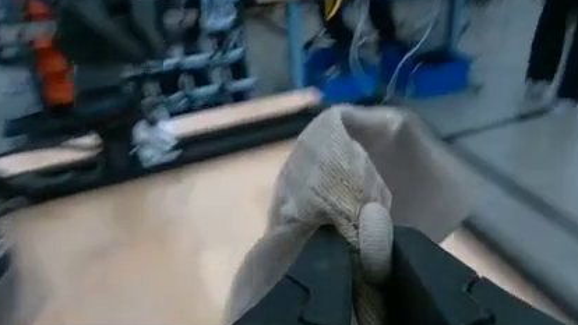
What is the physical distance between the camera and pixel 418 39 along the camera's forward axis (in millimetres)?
3228

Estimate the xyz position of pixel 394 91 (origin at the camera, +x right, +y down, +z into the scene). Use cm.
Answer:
(74.3, -49.8, 311.8)

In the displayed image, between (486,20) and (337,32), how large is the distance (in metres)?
2.363

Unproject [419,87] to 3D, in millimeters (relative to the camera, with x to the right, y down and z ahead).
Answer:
(896, -514, 3026)

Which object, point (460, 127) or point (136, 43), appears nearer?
point (136, 43)

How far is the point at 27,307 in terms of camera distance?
0.502m

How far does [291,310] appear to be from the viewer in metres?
0.063

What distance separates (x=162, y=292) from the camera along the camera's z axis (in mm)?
504

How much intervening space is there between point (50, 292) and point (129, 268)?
84 mm

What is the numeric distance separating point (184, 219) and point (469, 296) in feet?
1.885

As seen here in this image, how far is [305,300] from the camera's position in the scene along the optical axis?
0.217 ft

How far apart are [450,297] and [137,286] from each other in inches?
19.74

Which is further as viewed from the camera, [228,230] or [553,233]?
[553,233]

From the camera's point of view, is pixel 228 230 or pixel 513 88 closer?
pixel 228 230

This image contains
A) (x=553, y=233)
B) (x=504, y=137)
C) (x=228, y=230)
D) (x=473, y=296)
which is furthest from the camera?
(x=504, y=137)

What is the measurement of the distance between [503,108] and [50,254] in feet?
9.379

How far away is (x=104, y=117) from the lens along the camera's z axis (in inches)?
25.27

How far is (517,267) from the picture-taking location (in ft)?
1.544

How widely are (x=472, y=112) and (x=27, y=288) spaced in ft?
9.032

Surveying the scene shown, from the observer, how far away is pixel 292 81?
2.945m

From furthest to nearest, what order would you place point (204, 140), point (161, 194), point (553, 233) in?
point (553, 233) → point (204, 140) → point (161, 194)

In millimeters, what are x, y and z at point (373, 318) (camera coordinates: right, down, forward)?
(17, 32, 91)

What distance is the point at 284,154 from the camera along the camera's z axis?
0.744m
